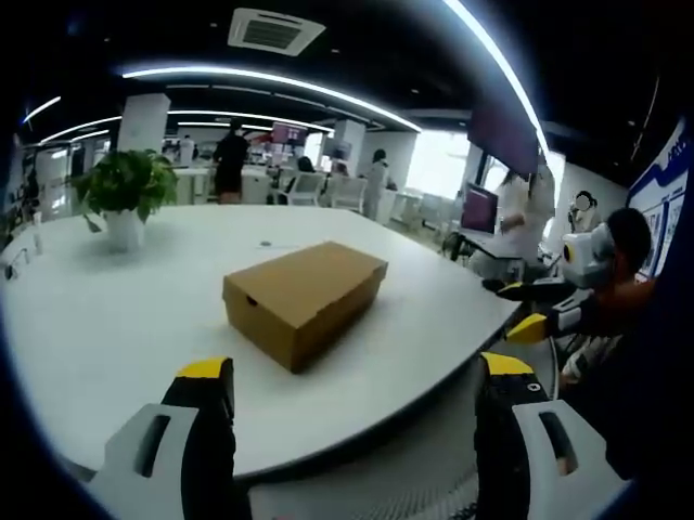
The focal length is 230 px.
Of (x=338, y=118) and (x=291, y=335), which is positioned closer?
(x=291, y=335)

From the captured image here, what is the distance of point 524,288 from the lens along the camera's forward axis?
29.0cm

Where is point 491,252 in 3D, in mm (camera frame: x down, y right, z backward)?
(-24, 559, -821)

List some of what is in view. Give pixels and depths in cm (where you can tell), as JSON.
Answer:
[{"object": "potted green plant", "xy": [123, 195]}, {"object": "brown cardboard shoe box", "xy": [305, 298], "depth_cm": 31.0}, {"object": "white table", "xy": [98, 325]}]

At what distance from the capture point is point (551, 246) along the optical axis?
3318 millimetres

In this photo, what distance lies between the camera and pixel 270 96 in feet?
14.43

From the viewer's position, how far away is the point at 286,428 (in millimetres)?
203

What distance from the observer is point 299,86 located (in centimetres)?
357.3

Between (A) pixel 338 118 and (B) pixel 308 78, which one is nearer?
(B) pixel 308 78

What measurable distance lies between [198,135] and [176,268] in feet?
22.05

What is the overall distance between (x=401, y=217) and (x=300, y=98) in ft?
12.71

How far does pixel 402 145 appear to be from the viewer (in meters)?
5.70

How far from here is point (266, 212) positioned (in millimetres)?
1045

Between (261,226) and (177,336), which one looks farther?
(261,226)

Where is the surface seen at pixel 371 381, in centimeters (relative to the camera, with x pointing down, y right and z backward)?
(18.0, 2.4, -30.1)

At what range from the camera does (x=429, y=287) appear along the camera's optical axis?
2.104 feet

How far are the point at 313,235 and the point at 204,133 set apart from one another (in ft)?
21.55

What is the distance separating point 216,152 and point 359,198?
89.92 inches
